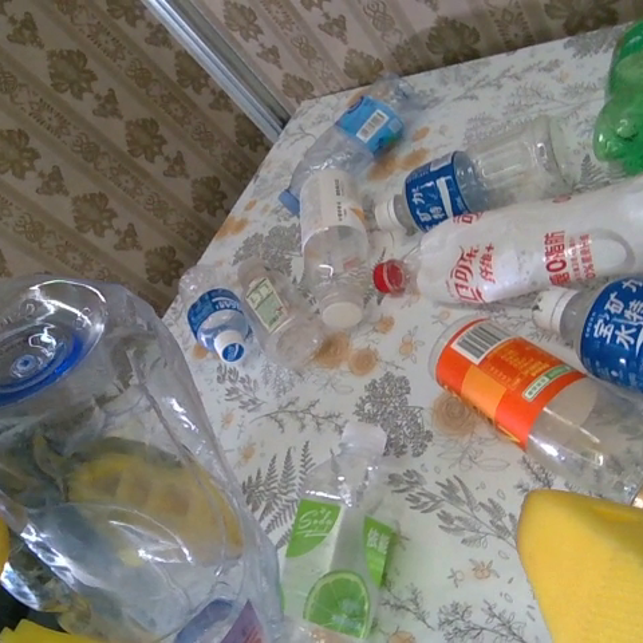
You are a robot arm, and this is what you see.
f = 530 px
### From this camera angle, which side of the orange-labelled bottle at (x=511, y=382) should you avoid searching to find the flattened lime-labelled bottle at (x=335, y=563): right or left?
right

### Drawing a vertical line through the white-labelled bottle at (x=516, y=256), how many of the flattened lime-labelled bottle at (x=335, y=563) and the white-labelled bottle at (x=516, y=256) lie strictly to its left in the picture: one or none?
one

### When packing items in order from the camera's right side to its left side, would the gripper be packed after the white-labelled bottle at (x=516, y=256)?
yes

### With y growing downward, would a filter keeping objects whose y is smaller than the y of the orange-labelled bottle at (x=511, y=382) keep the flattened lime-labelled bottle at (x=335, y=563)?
no

